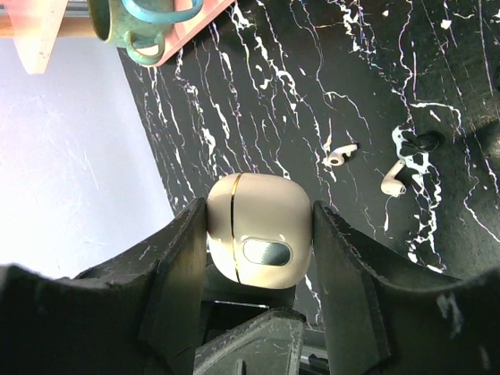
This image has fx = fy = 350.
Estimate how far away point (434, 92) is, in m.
0.260
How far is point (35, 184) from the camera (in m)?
0.626
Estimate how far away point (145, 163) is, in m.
0.739
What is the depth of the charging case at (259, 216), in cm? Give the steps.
Real size ≈ 4.8 cm
Edges: (259, 174), (259, 286)
Size in the image = 286 − 174 = 112 px
Depth = focal length × real size ÷ size in the image = 350 × 4.8 ÷ 112 = 15.0 cm
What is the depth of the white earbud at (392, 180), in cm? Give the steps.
Real size ≈ 2.5 cm
Edges: (392, 167), (393, 196)
Size in the image = √((393 − 392)² + (196 − 167)²) = 29 px
Depth = focal length × real size ÷ size in the image = 350 × 2.5 ÷ 29 = 30.2 cm
